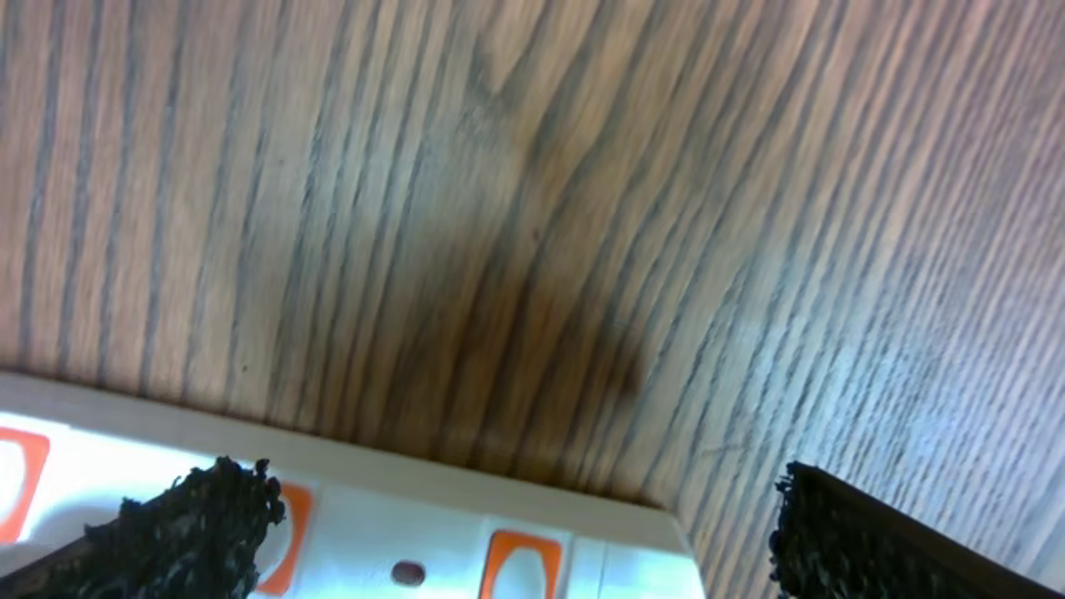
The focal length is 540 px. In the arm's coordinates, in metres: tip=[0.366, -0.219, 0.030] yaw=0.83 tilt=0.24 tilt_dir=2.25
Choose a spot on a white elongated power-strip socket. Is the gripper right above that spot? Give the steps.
White elongated power-strip socket: pixel (405, 526)
Spot straight below the gripper: (522, 412)
Offset right in the image ≈ -0.026 m
Offset up in the image ≈ -0.017 m
Image right, in the arm's axes = (cos(yaw), sin(yaw)) = (cos(0.83), sin(0.83)) = (0.675, 0.738)
Image up, in the arm's axes = (-sin(yaw), cos(yaw)) = (-0.738, 0.675)
Move = offset right × image right + offset up × image up = -0.026 × (0.675, 0.738) + (-0.017) × (-0.738, 0.675) = (-0.005, -0.031) m
Target = tip + move = (0.366, -0.219) + (-0.005, -0.031) = (0.361, -0.250) m
Distance to move = √((-0.005)² + (-0.031)²) = 0.031 m
Lined up (within 0.02 m)? 0.031 ≥ 0.02, so no
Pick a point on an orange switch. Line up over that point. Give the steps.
Orange switch: pixel (511, 541)
Spot straight below the gripper: (522, 412)
Offset right in the image ≈ -0.003 m
Offset up in the image ≈ -0.020 m
Image right, in the arm's axes = (cos(yaw), sin(yaw)) = (cos(0.83), sin(0.83)) = (0.675, 0.738)
Image up, in the arm's axes = (-sin(yaw), cos(yaw)) = (-0.738, 0.675)
Move = offset right × image right + offset up × image up = -0.003 × (0.675, 0.738) + (-0.020) × (-0.738, 0.675) = (0.013, -0.016) m
Target = tip + move = (0.366, -0.219) + (0.013, -0.016) = (0.379, -0.235) m
Distance to move = √(0.013² + (-0.016)²) = 0.021 m
Lined up already (within 0.02 m)? 0.021 ≥ 0.02, so no
